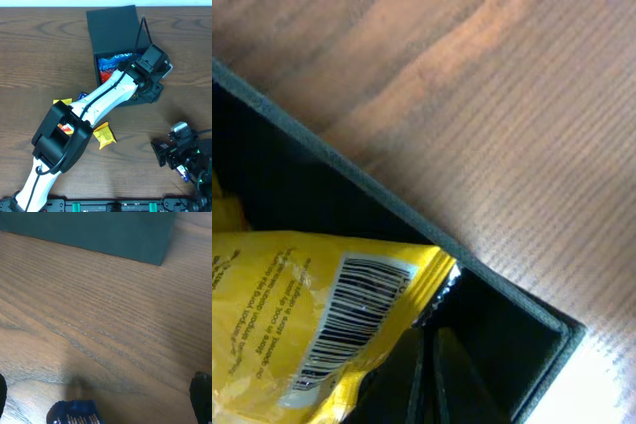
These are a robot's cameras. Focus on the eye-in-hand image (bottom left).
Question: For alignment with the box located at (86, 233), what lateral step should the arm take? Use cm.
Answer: Left: 1.1 cm.

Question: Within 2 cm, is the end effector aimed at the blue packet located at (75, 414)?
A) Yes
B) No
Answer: B

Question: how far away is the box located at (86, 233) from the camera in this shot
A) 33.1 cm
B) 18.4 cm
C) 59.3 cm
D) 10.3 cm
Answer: B

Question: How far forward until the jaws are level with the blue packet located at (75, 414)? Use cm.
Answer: 1.0 cm.

